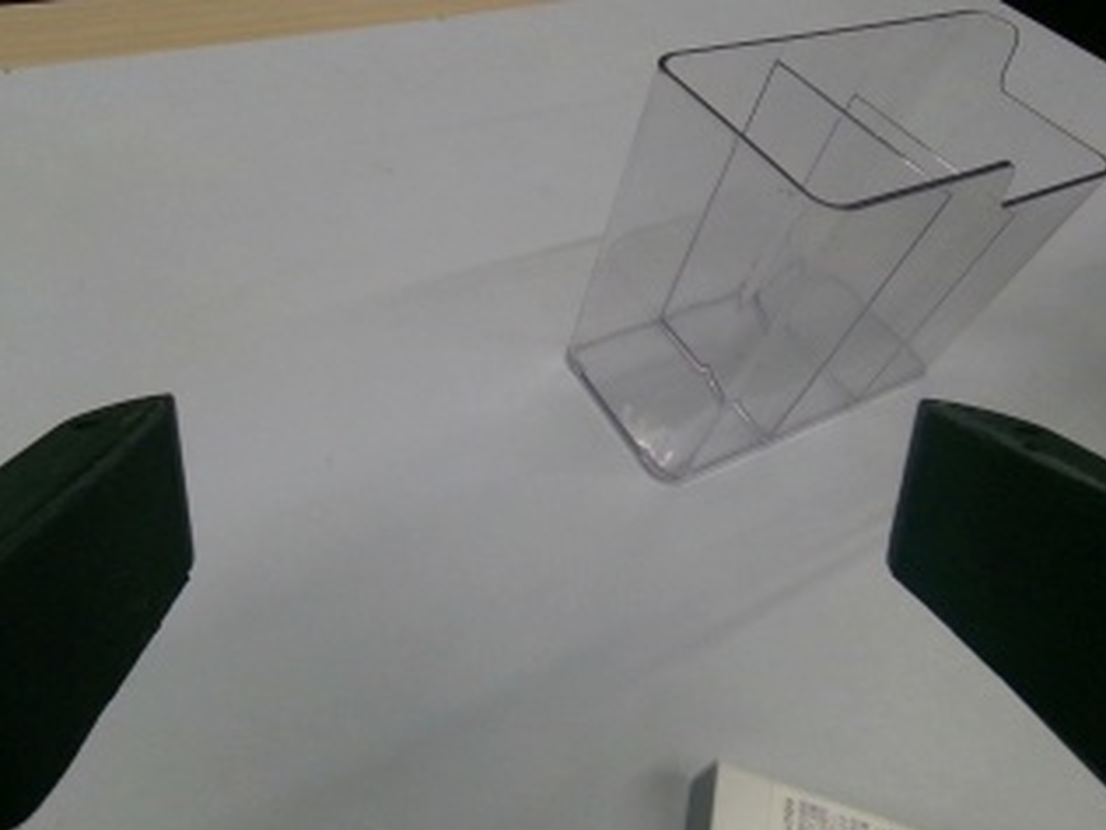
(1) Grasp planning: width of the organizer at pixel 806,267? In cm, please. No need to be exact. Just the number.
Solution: 16
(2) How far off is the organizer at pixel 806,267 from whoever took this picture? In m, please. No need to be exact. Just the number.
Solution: 0.16
